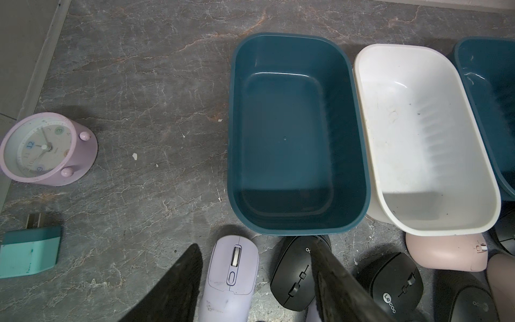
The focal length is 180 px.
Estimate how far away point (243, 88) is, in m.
0.290
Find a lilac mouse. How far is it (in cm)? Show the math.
Location: (226, 300)
Edge pixels: (207, 276), (254, 286)
Size in the image = sqrt((254 - 207)^2 + (286 - 276)^2) = 48 px
Actual size ≈ 5.4 cm
Distance = focal length * actual size / size in the image = 180 * 5.4 / 48 = 20.3 cm
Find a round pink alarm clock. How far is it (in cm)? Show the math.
Location: (49, 148)
Edge pixels: (44, 184), (52, 112)
Size in the image = sqrt((52 - 44)^2 + (184 - 112)^2) = 72 px
Actual size ≈ 8.4 cm
Distance = focal length * actual size / size in the image = 180 * 8.4 / 72 = 21.0 cm
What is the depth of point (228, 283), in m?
0.198
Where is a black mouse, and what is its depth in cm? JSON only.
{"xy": [390, 278], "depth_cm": 22.2}
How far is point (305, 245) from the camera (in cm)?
22.0
